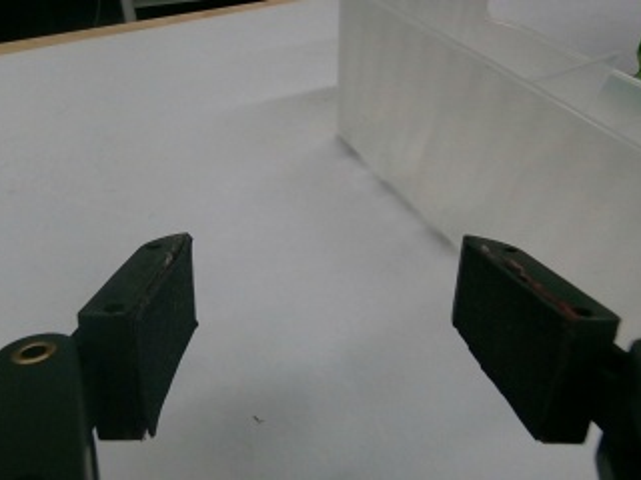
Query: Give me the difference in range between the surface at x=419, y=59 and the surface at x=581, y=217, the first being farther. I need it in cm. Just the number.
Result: 3.9
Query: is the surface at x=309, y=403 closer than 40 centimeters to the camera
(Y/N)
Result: Y.
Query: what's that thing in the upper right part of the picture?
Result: a translucent plastic bin
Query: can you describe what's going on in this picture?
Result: a gripper with two dark jaws is held over a mostly bare white surface. a translucent plastic bin sits at the upper right, with a bit of something green just peeking in at the edge. the far edge of the surface has a light wood-coloured trim with a dark area beyond it.
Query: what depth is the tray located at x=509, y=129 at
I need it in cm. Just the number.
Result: 16.5
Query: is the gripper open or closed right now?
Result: it's open
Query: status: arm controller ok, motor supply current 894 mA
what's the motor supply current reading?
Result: the motor supply current is 894 mA.
